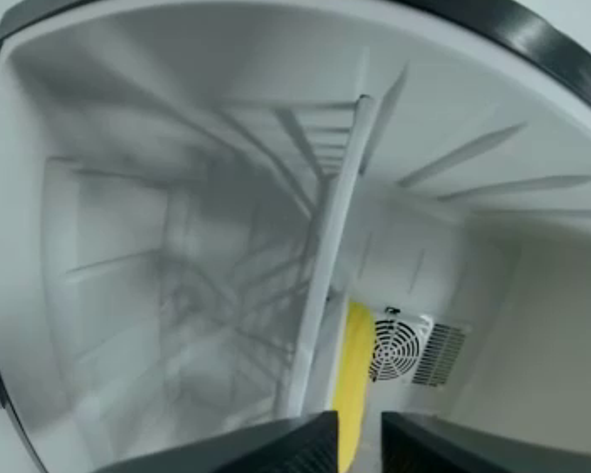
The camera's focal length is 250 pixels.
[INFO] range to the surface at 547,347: 14.6cm
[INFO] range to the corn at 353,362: 17.8cm
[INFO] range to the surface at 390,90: 7.8cm
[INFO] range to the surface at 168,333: 28.4cm
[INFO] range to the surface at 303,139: 16.6cm
